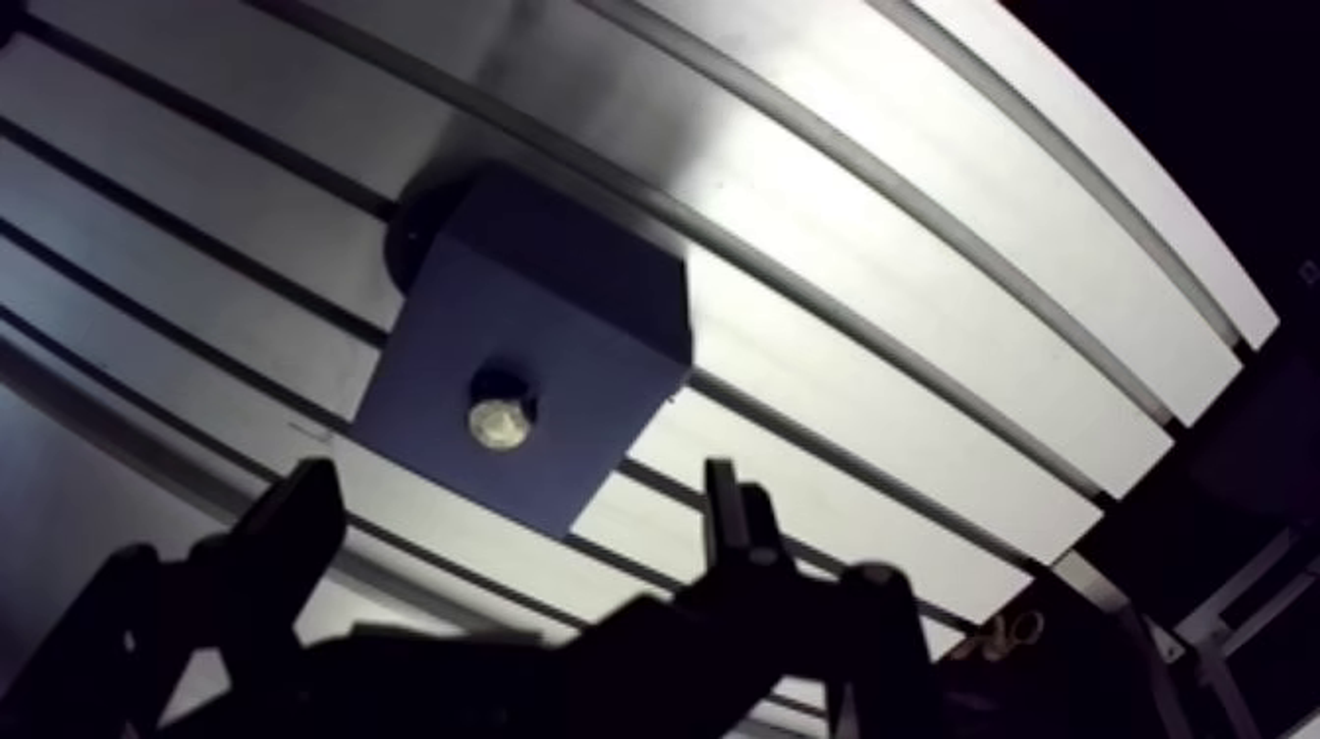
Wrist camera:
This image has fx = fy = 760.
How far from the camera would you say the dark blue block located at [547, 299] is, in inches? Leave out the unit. 7.4
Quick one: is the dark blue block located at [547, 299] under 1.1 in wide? No
